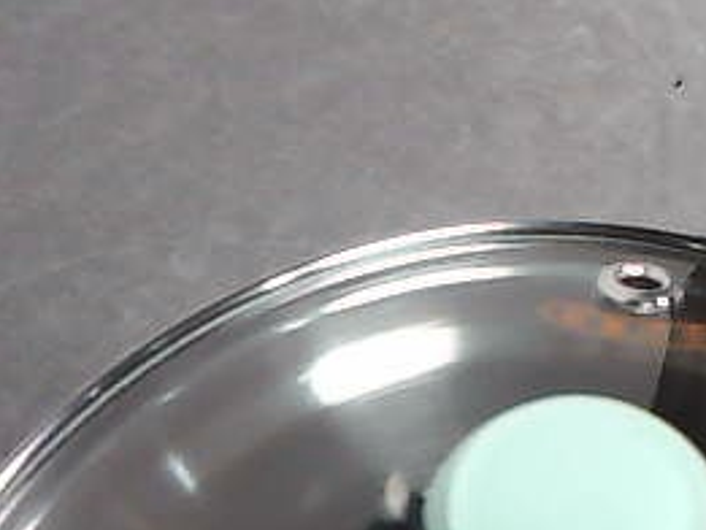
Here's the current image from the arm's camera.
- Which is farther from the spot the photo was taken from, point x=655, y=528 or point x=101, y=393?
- point x=101, y=393
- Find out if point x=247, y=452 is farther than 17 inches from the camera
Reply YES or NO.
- NO
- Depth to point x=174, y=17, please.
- 20.1 inches
